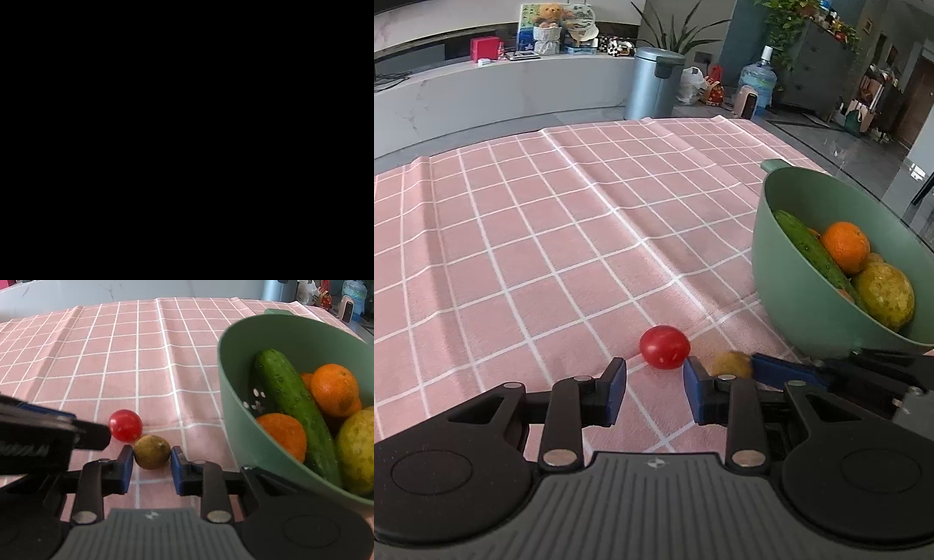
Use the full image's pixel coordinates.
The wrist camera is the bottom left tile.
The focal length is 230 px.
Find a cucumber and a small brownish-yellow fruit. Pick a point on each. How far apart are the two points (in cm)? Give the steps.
Cucumber: at (294, 405), depth ≈ 14.4 cm
Small brownish-yellow fruit: at (152, 451), depth ≈ 13.2 cm
Difference across the image ≈ 10.6 cm
Depth difference = 14.4 − 13.2 = 1.2 cm
Straight-line distance = √(difference across the image² + depth difference²) = √(10.6² + 1.2²) = 10.7 cm
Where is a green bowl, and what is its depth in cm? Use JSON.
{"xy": [230, 386], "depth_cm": 11.0}
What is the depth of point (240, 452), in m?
0.123
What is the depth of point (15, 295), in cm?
137.7
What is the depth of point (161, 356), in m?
0.282
